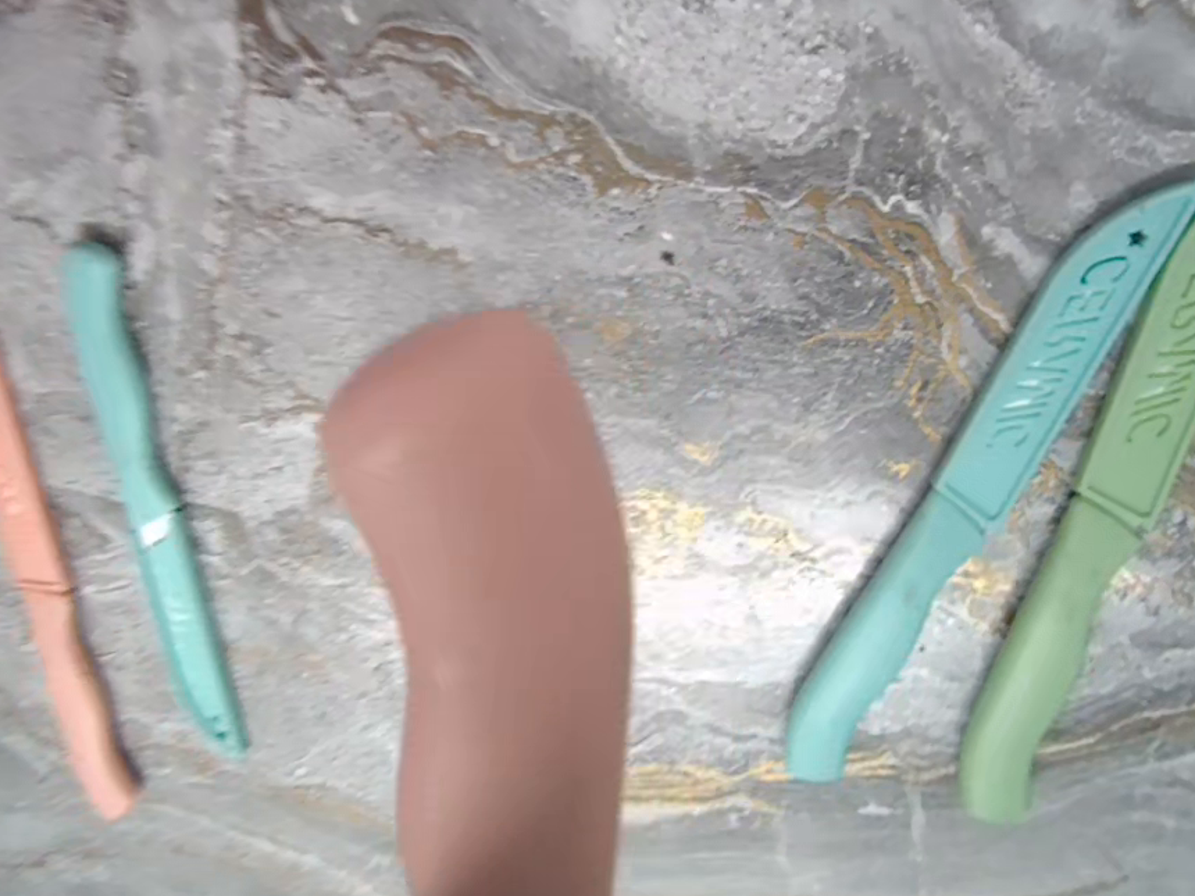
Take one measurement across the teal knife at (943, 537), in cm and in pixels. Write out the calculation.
Actual size ≈ 16.6 cm
Endpoints: (799, 778), (1153, 188)
Size in the image = √((1153 − 799)² + (778 − 188)²) = 688 px
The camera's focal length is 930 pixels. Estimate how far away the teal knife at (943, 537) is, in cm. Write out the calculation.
Depth = focal length × actual size / size in the image = 930 × 16.6 / 688 = 22.4 cm
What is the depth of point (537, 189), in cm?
24.9
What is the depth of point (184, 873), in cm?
35.4
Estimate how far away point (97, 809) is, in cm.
34.6
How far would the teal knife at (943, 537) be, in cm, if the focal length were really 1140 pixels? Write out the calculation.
Depth = focal length × actual size / size in the image = 1140 × 16.6 / 688 = 27.5 cm
